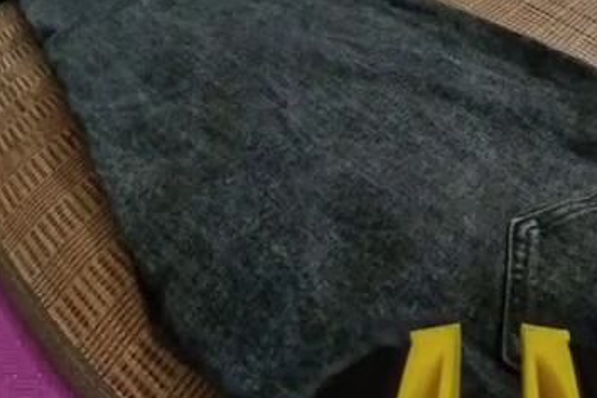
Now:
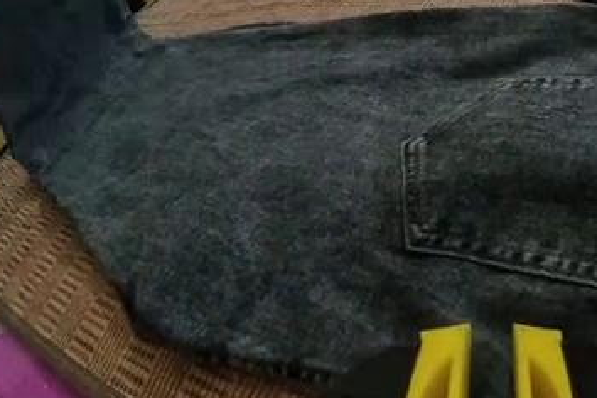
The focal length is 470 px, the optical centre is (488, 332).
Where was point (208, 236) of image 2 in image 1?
[271, 254]
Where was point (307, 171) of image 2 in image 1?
[398, 204]
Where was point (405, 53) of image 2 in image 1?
[525, 92]
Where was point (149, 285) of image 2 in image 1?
[191, 299]
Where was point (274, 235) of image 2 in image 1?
[349, 277]
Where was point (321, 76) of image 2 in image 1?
[426, 76]
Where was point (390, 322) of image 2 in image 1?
out of view
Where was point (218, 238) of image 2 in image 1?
[283, 260]
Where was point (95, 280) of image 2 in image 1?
[99, 228]
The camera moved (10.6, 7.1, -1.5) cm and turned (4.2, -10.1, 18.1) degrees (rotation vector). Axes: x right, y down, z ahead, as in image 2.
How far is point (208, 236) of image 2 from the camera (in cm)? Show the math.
Same point in image 1: (271, 254)
Lens distortion: too large to triangulate
Depth by eye ≈ 28.5 cm
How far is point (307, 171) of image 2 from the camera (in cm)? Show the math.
Same point in image 1: (398, 204)
Lens distortion: too large to triangulate
Depth by eye ≈ 31.5 cm
